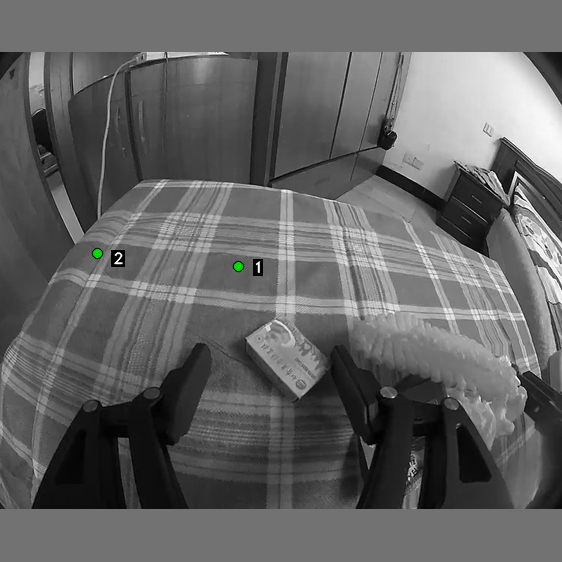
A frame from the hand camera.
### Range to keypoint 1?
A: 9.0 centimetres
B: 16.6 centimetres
B

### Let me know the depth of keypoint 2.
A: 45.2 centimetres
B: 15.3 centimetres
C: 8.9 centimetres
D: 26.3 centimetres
B

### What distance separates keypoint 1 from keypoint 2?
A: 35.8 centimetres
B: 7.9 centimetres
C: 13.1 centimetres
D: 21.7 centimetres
C

